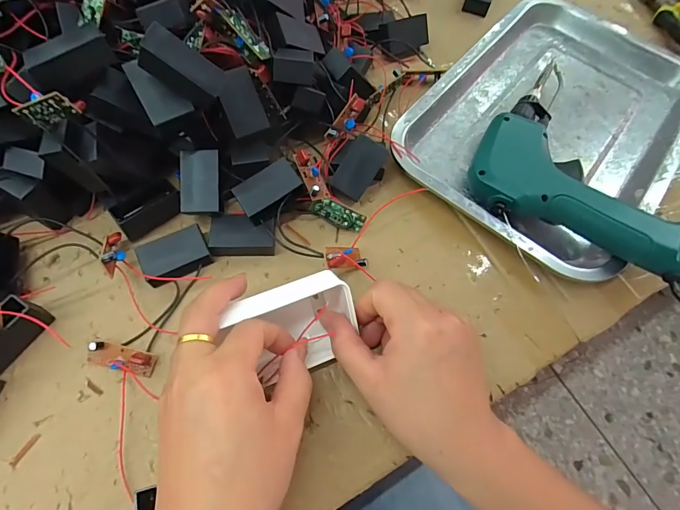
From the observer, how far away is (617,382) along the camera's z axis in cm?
108.8

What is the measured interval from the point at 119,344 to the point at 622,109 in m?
0.498

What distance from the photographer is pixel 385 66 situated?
0.391 m

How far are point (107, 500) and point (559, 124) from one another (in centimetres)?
46.7

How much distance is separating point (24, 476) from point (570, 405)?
1.187m

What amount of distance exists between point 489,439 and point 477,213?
0.163m

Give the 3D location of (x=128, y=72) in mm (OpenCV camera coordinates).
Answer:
(-137, -118, 244)

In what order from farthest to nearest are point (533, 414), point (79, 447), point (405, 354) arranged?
point (533, 414)
point (79, 447)
point (405, 354)

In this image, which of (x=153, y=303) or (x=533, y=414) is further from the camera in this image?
(x=533, y=414)

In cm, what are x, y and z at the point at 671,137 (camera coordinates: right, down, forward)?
(30.6, -10.8, 36.0)

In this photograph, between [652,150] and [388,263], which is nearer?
[388,263]

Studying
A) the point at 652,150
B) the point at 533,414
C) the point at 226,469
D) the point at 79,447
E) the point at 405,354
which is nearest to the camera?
the point at 226,469

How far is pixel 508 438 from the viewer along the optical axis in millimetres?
227

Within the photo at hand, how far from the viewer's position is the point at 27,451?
0.778ft

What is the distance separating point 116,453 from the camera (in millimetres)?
240

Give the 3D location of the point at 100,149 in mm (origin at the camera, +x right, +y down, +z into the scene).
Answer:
(-157, -69, 247)

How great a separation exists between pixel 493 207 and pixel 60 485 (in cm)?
34.7

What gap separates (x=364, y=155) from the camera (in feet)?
0.996

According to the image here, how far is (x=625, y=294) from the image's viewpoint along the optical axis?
0.307 m

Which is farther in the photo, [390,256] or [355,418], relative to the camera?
[390,256]

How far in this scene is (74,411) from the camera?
248 millimetres

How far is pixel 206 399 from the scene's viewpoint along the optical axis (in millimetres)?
180

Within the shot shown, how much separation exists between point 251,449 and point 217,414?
22 millimetres
